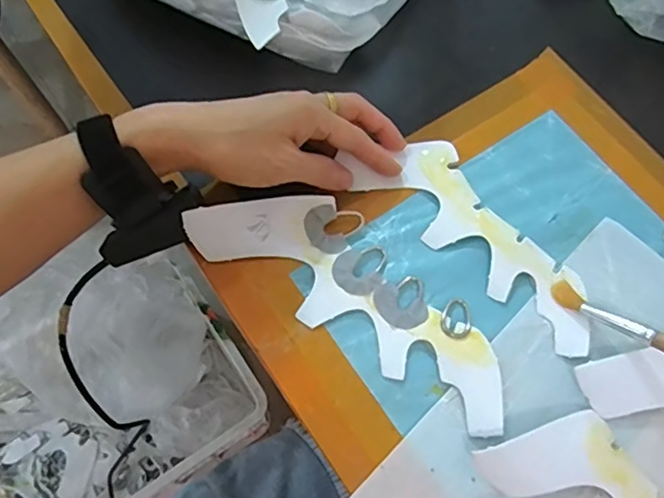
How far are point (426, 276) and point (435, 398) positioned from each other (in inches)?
3.16

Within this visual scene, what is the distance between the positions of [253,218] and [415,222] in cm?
11.3

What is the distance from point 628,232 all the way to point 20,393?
1008 mm

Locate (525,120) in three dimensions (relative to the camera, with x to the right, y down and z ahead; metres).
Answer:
(0.149, -0.099, 0.437)

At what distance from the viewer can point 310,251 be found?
0.38 m

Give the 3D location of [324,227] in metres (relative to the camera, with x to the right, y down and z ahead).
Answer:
(-0.005, -0.015, 0.385)

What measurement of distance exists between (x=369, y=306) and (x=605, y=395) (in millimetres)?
155

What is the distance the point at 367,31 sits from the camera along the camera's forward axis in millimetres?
434

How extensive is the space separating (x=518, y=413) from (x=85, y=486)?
2.721 ft

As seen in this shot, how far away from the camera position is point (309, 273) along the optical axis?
37.5cm

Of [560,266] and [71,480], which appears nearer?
[560,266]

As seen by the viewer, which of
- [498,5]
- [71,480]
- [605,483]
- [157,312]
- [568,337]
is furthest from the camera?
[71,480]

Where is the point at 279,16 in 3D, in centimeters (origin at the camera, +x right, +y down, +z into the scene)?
(-3.7, -16.1, 39.1)

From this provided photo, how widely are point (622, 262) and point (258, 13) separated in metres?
0.30

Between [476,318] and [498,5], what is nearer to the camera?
[476,318]

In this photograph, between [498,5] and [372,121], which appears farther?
[498,5]

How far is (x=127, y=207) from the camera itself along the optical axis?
0.34 m

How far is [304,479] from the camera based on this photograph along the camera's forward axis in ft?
1.51

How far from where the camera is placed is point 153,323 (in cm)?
80.1

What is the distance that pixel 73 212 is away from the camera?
12.48 inches

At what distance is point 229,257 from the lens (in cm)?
37.5

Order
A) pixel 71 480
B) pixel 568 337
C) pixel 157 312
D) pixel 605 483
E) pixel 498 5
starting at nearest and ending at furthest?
1. pixel 605 483
2. pixel 568 337
3. pixel 498 5
4. pixel 157 312
5. pixel 71 480

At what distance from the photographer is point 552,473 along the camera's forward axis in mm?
322
